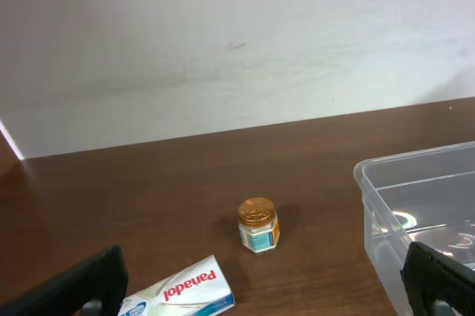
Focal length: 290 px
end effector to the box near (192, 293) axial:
0.107 m.
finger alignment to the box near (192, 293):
0.066 m to the left / 0.152 m down.
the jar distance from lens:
0.307 m.
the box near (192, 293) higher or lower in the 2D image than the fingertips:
Lower.
